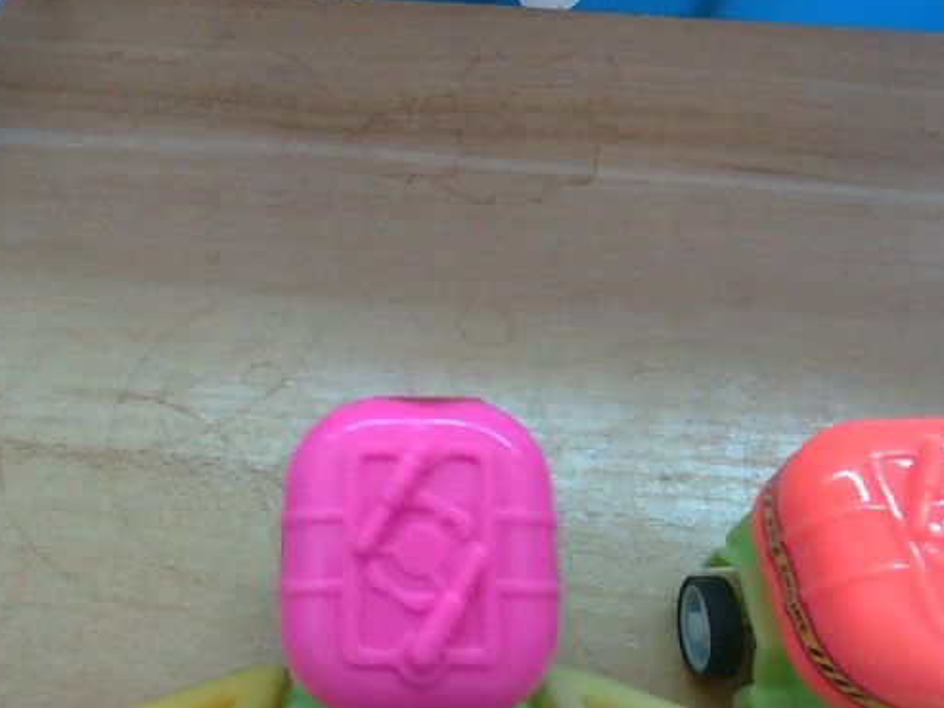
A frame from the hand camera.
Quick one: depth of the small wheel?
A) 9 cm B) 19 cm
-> A
